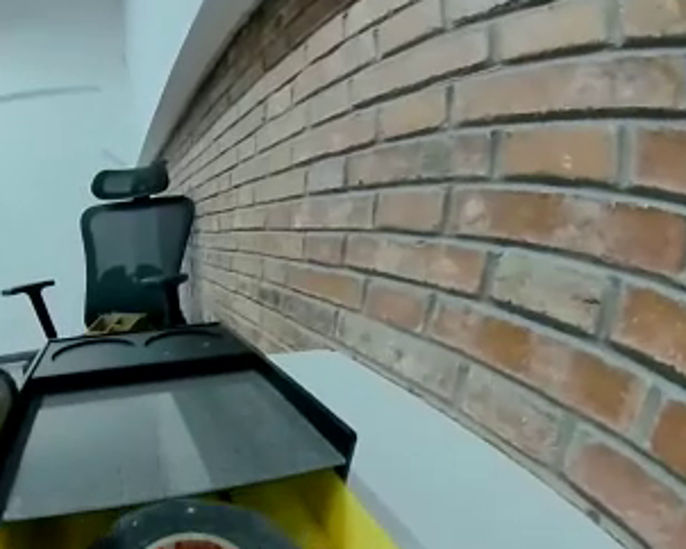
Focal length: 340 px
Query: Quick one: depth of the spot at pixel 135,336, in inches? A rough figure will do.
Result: Approx. 12 in
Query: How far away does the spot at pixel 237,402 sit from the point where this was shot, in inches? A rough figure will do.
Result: Approx. 9 in
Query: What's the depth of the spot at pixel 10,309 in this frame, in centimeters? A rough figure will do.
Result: Approx. 176 cm
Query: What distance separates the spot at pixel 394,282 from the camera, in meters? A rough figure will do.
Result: Approx. 0.48 m
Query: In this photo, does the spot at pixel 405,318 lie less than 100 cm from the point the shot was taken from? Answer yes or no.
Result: Yes
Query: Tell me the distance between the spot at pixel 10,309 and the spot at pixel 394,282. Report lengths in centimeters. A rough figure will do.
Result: Approx. 275 cm
